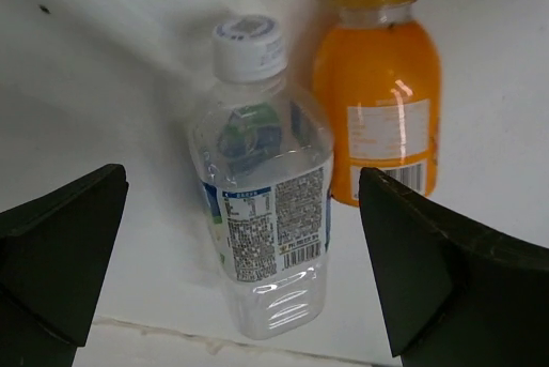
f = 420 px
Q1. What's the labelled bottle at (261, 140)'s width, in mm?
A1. I'd estimate 61 millimeters.

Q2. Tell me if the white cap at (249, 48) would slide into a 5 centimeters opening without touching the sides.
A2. Yes

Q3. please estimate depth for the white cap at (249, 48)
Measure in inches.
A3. Maybe 6.5 inches.

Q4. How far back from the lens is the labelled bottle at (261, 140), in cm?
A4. 17.9 centimeters.

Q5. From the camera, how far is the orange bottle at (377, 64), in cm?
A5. Around 18.8 centimeters.

